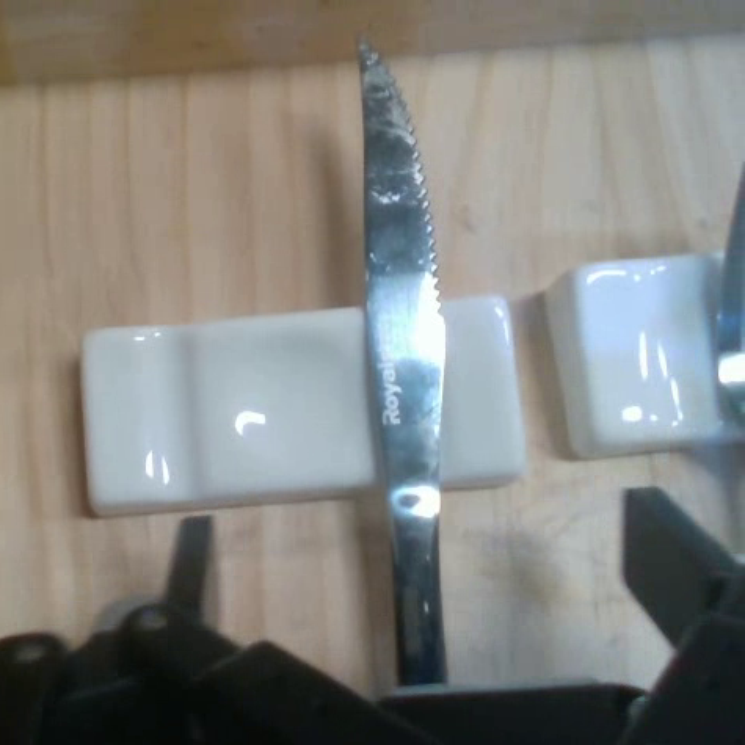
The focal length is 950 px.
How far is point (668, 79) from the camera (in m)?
0.258
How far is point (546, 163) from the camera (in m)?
0.254
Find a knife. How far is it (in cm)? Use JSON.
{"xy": [405, 327], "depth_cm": 22.3}
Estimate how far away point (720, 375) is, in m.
0.218
